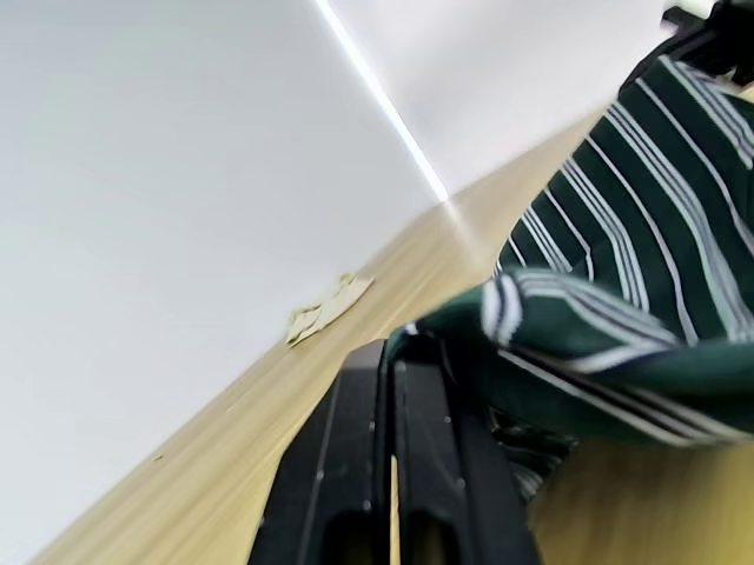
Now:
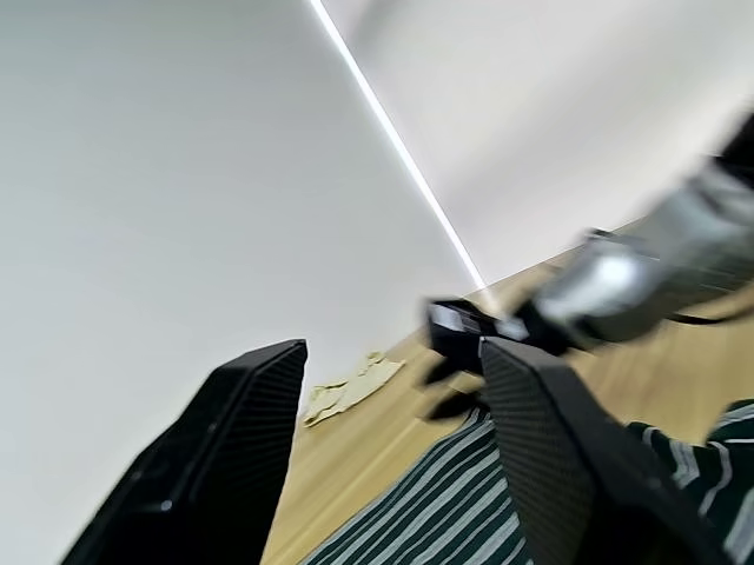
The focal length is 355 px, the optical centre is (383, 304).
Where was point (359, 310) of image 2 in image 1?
[329, 231]
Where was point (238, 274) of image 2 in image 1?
[206, 204]
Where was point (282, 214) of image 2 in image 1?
[239, 138]
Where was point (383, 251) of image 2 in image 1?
[346, 171]
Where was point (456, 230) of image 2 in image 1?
[416, 144]
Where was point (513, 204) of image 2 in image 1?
[469, 113]
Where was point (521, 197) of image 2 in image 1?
[477, 105]
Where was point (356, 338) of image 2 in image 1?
[328, 258]
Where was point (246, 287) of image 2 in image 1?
[217, 216]
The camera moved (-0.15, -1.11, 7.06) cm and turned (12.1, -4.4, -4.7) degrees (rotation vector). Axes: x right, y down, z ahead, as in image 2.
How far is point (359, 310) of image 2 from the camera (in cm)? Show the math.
In image 1: (329, 231)
Lens distortion: small
Without the rotation = (329, 231) rotated by (-12.1, 4.4, 4.7) degrees = (360, 304)
Shift in y = 304 - 310 = -6 px, too small to triangulate
Estimated depth ~ 81.9 cm
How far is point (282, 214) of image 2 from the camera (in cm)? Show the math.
In image 1: (239, 138)
Lens distortion: small
Without the rotation = (239, 138) rotated by (-12.1, 4.4, 4.7) degrees = (289, 216)
Shift in x = 289 - 282 = 7 px, too small to triangulate
Estimated depth ~ 76.4 cm
